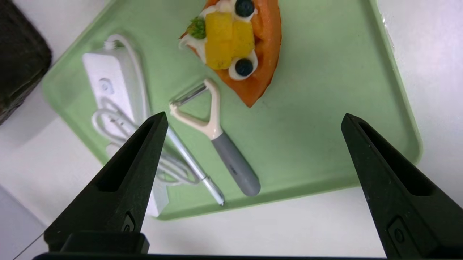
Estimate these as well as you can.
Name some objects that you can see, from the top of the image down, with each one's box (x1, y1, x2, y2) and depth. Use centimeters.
1. green tray: [43, 0, 422, 220]; 19.1 cm
2. black mesh basket: [0, 0, 51, 125]; 25.5 cm
3. white power strip: [82, 35, 169, 217]; 23.8 cm
4. silver and white pen: [167, 125, 225, 206]; 31.4 cm

